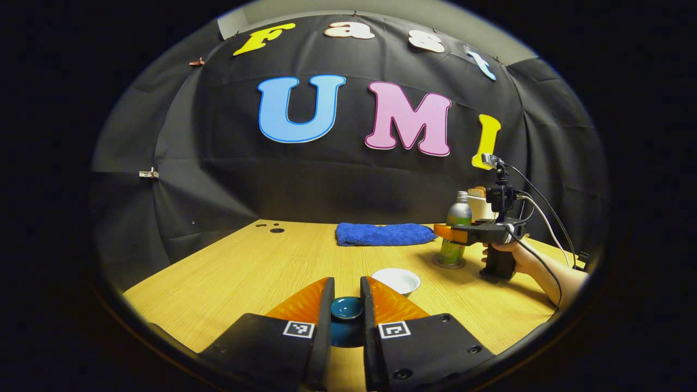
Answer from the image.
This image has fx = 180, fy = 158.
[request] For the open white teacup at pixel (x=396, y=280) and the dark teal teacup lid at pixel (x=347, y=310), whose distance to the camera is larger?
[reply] the open white teacup
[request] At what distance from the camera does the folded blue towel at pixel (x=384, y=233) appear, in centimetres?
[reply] about 53.7 centimetres
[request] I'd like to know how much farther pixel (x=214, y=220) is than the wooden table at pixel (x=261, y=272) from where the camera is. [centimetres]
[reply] about 29.0 centimetres
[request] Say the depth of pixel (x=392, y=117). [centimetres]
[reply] about 56.5 centimetres
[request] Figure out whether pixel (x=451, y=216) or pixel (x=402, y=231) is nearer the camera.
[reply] pixel (x=451, y=216)
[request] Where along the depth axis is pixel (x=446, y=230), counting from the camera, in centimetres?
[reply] about 31.1 centimetres
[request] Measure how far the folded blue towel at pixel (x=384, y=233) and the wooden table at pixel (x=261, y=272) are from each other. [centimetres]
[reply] about 38.2 centimetres
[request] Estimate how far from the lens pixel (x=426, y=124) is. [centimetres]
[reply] about 57.6 centimetres
